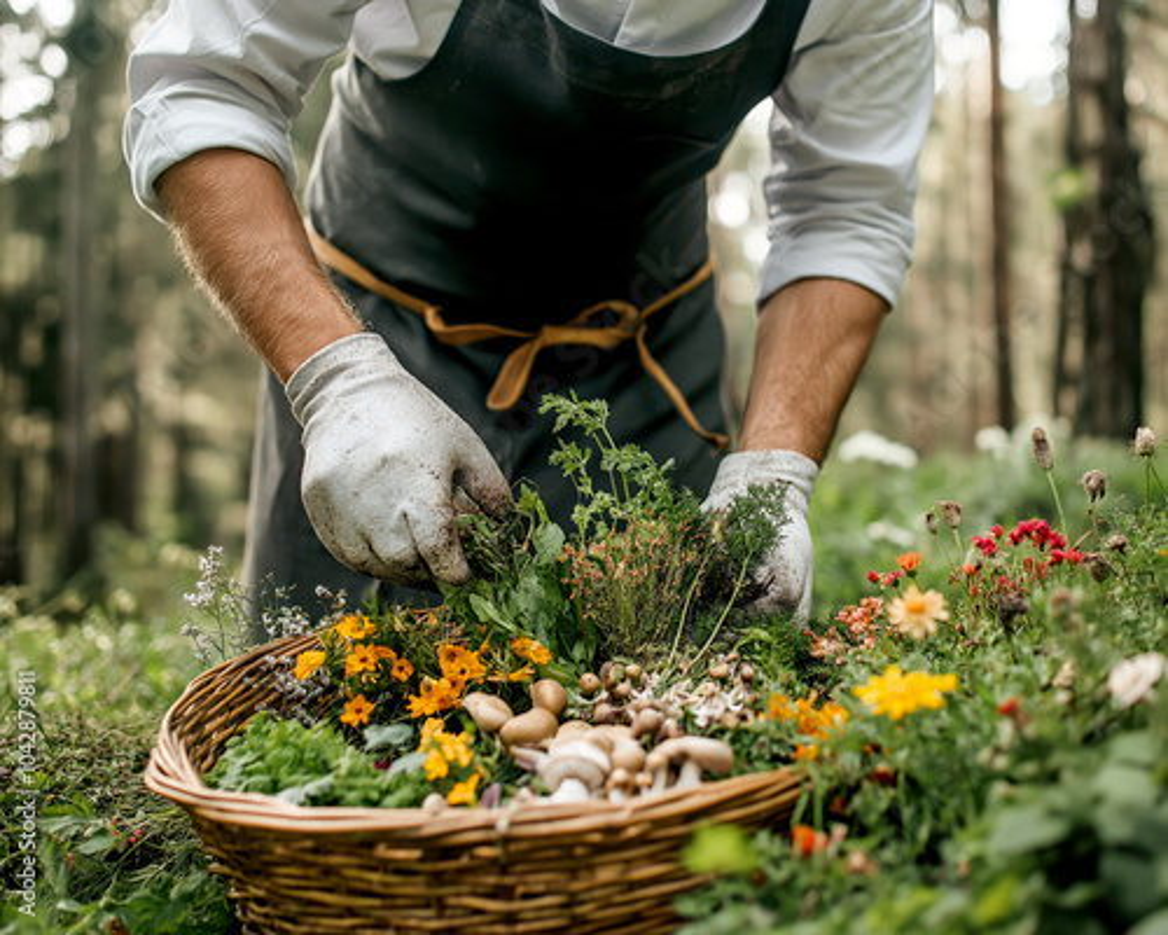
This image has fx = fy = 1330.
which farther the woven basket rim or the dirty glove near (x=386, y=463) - the dirty glove
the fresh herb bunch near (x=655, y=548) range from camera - 40 inches
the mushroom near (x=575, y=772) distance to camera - 33 inches
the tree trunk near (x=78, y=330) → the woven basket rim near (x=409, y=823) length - 177 inches
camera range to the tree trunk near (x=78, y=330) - 191 inches
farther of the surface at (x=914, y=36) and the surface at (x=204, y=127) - the surface at (x=914, y=36)
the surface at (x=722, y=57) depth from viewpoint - 46 inches
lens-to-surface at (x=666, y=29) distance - 45 inches
